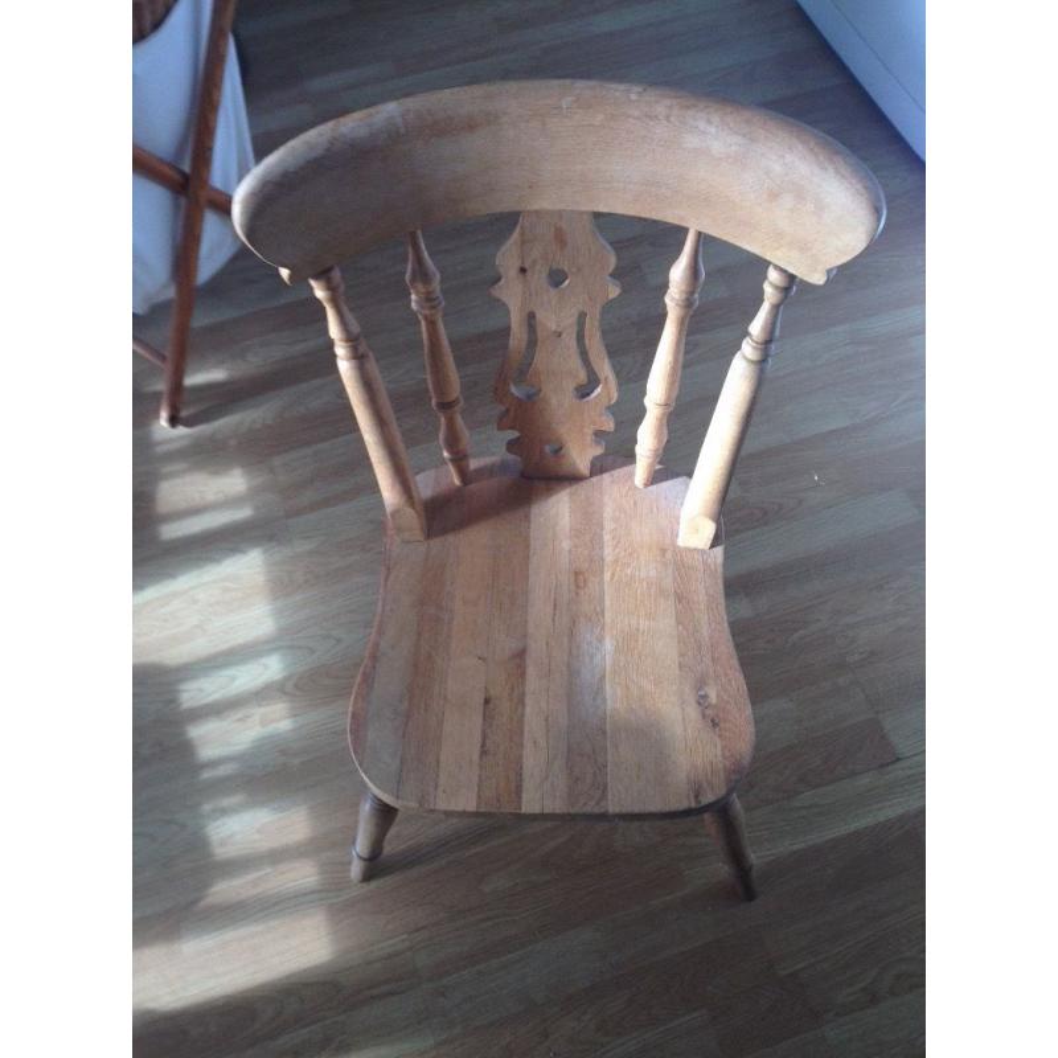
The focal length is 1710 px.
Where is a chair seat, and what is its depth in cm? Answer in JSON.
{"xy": [552, 652], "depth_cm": 158.5}
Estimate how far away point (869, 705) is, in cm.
201.5
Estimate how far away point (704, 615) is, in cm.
159.9
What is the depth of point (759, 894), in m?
1.907
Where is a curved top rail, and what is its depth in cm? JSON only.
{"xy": [561, 171], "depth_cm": 136.1}
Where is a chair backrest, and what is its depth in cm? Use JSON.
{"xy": [556, 250], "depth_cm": 144.3}
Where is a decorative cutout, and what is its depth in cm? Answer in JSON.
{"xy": [556, 343], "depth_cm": 152.8}
